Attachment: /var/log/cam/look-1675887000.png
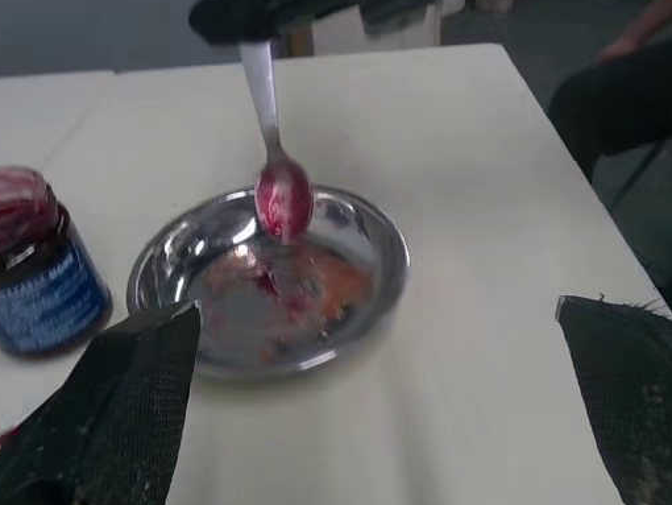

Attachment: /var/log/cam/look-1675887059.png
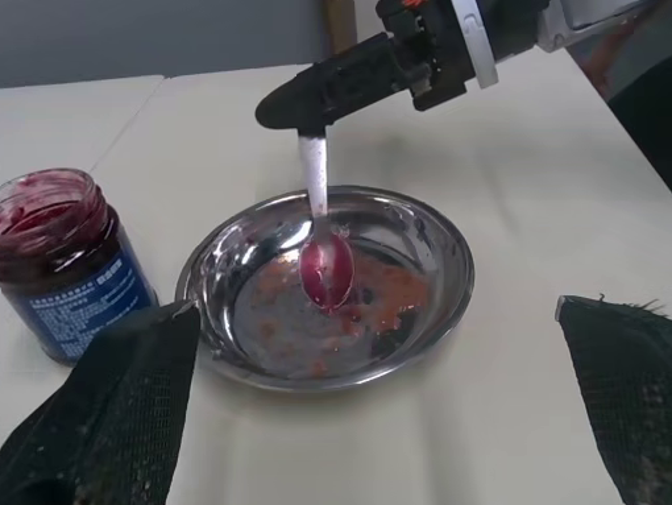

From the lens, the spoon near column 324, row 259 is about 26 cm away.
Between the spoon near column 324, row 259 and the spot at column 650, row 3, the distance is 18 cm.
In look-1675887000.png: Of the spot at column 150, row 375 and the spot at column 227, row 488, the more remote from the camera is the spot at column 227, row 488.
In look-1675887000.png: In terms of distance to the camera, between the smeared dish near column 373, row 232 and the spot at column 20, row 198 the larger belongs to the smeared dish near column 373, row 232.
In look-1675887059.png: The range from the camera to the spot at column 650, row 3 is 22 cm.
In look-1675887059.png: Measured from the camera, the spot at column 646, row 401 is 7 cm away.
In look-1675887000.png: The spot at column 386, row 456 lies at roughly 21 cm from the camera.
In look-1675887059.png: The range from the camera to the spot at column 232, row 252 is 28 cm.
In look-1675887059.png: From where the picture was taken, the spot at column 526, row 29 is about 24 cm away.
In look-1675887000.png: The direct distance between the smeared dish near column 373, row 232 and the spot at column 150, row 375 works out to 21 cm.
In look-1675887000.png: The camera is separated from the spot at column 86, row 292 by 25 cm.
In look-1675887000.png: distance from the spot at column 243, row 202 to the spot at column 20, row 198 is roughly 12 cm
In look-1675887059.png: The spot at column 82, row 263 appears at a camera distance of 22 cm.
